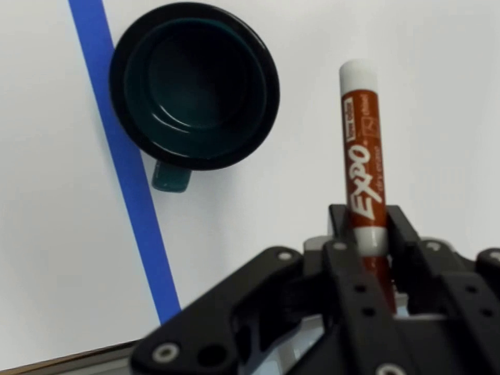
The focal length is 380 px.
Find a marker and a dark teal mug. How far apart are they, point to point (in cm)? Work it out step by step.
Marker: at (363, 147), depth ≈ 16.0 cm
Dark teal mug: at (194, 76), depth ≈ 30.3 cm
Offset in the image plane ≈ 13.0 cm
Depth offset = 30.3 - 16.0 = 14.3 cm
Distance = √(offset in the image plane² + depth offset²) = √(13.0² + 14.3²) = 19.3 cm
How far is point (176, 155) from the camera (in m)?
0.256
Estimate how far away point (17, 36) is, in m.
0.287
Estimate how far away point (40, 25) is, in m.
0.287
